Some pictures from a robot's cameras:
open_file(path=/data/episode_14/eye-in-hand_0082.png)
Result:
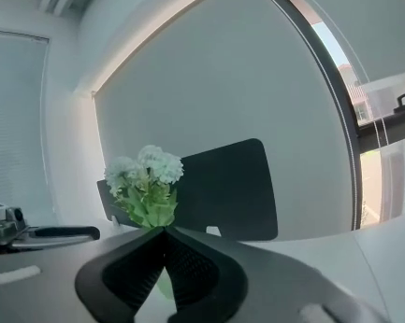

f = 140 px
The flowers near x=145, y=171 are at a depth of 20.8 cm.
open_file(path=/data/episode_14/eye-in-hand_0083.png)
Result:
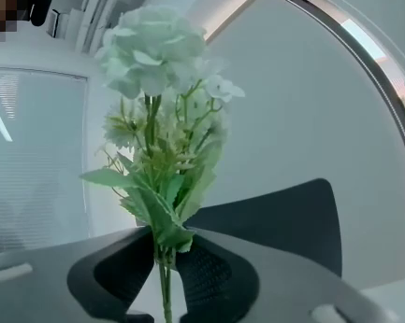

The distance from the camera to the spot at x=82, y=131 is 80.7 cm.
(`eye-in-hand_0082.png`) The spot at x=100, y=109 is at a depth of 80.7 cm.
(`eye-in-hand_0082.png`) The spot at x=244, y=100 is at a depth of 44.5 cm.
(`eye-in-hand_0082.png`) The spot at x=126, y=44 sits 57.3 cm from the camera.
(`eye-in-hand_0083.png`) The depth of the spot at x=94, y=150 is 82.7 cm.
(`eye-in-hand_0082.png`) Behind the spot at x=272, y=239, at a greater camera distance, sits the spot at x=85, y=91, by 49.2 cm.
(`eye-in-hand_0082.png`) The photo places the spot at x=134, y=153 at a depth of 68.2 cm.
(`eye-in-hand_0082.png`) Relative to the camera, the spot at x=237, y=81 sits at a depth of 44.3 cm.
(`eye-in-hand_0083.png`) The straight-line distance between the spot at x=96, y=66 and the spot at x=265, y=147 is 169.0 cm.
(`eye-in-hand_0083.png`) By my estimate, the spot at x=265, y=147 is 43.8 cm from the camera.
